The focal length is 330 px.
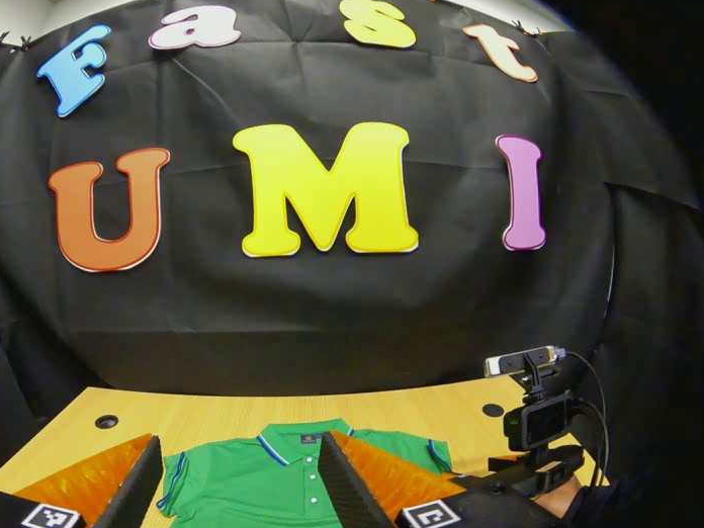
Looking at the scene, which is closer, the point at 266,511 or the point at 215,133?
the point at 266,511

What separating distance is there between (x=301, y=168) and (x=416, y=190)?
0.746ft

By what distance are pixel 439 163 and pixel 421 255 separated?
0.225m

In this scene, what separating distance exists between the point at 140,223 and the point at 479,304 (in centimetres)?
73.4

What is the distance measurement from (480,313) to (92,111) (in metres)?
1.018

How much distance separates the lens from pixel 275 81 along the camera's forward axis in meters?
0.578

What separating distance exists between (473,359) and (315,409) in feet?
1.280

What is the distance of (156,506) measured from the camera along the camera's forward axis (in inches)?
10.13

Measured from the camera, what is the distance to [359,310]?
62.5cm

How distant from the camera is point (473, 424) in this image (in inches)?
20.89

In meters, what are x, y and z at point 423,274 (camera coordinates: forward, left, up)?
(0.650, -0.146, -0.020)

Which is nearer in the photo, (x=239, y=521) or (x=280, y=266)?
(x=239, y=521)

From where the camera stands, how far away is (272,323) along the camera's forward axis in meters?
0.601

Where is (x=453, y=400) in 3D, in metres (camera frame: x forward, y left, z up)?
(0.624, -0.241, -0.311)

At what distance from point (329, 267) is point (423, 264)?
0.629ft

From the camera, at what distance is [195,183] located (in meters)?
0.564

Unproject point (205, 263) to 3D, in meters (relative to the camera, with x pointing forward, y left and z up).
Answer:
(0.568, 0.274, 0.006)

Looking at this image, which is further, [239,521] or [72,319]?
[72,319]

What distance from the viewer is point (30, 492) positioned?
3.5 cm

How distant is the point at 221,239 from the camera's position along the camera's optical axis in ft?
1.886

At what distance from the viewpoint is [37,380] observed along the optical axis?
0.474 meters
